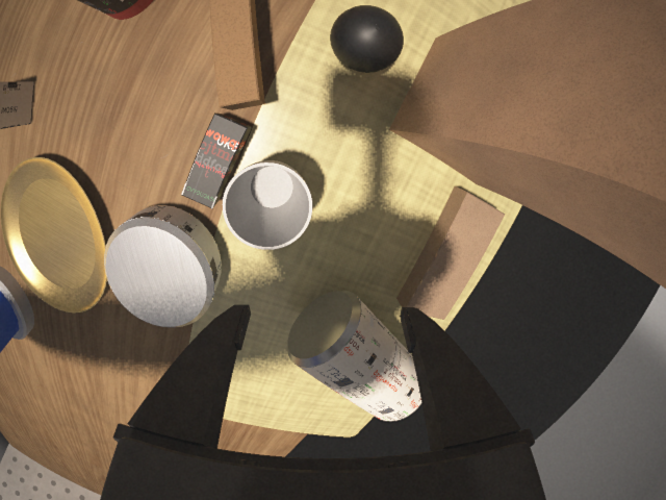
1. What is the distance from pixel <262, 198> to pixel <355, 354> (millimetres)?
119 millimeters
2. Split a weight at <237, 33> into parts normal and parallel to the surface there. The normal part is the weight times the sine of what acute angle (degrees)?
90 deg
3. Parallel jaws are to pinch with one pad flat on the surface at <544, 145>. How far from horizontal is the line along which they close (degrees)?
0 deg
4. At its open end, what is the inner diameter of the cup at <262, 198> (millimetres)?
43 millimeters
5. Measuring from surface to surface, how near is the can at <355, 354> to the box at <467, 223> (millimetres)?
20 millimeters
